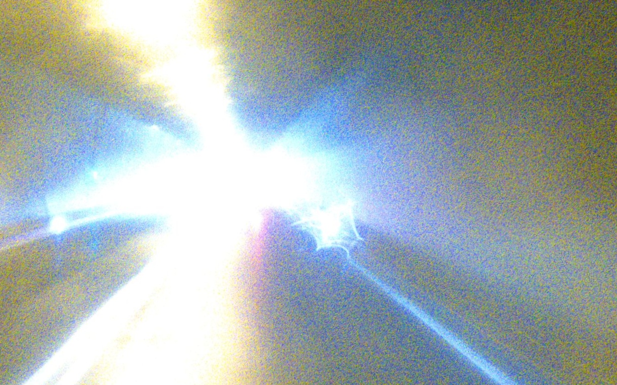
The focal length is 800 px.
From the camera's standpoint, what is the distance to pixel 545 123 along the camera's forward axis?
1023 cm

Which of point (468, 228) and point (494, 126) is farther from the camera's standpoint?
point (468, 228)

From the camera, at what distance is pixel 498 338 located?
24.9 feet

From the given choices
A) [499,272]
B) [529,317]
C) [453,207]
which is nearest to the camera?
[529,317]

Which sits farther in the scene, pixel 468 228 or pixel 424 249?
pixel 424 249

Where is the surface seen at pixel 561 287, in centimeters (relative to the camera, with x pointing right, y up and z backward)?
(283, -101, -922)

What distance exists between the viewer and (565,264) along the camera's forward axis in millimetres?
9330

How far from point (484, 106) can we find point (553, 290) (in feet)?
14.0

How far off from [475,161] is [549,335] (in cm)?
630

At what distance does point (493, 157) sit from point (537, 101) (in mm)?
2061

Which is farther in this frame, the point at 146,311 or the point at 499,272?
the point at 499,272

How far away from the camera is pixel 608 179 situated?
859 cm

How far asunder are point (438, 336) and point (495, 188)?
413 cm

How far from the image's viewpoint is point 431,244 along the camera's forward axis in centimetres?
1538

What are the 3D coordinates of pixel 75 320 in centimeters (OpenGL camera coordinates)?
(-234, -123, -799)

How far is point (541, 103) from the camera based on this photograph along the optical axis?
10.4 meters

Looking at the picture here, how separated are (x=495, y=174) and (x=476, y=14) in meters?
2.27

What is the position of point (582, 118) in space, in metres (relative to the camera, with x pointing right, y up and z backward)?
(3.09, 0.80, -9.22)

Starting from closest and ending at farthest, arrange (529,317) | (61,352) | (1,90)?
(61,352)
(529,317)
(1,90)

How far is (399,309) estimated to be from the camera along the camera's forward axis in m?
10.1

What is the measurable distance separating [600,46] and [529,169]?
2.61 metres

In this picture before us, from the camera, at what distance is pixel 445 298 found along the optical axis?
29.7 feet

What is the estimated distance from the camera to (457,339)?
7820 mm
